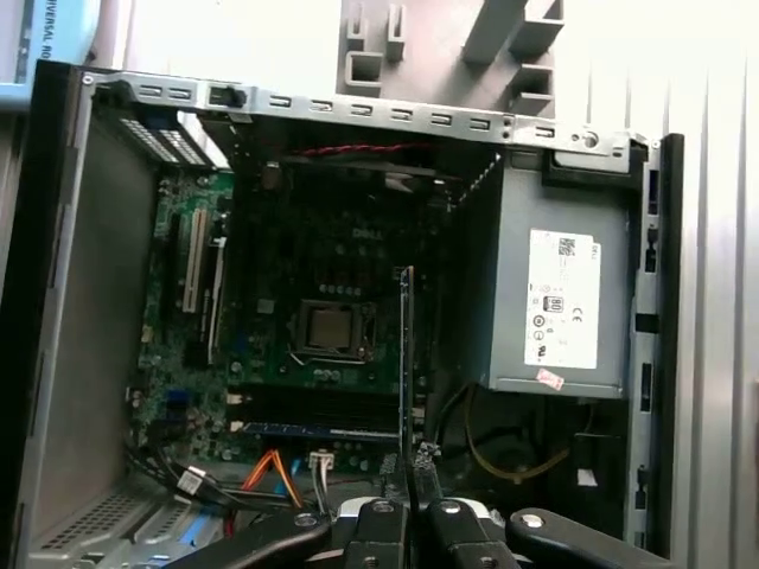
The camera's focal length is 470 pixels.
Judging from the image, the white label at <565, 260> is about 7.7 cm long.
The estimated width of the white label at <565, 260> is 4.2 cm.
